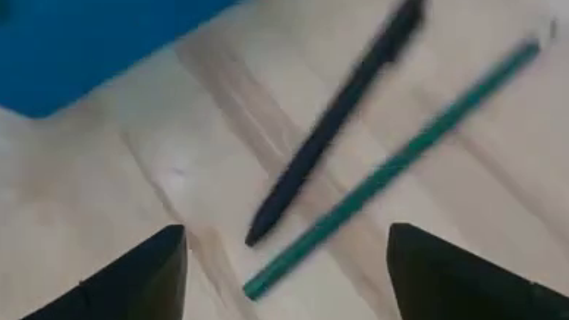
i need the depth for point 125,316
It's about 65 mm away.
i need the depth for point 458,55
It's about 204 mm away.
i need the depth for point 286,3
It's about 230 mm away.
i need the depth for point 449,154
It's about 191 mm away.
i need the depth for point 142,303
It's about 72 mm away.
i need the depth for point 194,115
It's about 220 mm away.
